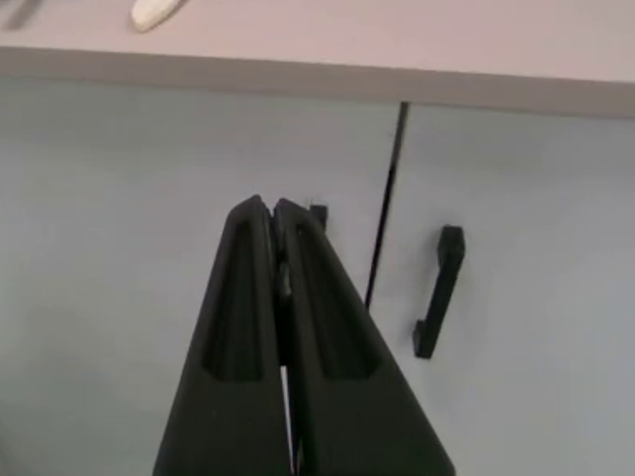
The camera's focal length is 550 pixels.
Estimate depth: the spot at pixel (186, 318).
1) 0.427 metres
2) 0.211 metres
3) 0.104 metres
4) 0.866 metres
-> 1)
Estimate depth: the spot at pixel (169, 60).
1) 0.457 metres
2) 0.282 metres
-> 2)
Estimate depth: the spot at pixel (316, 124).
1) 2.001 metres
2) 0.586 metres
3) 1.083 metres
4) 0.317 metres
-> 4)
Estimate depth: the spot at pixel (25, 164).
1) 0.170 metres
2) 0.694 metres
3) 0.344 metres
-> 3)
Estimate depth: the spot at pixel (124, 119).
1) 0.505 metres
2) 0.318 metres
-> 2)
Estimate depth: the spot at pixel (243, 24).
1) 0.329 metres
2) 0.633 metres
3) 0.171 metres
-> 1)
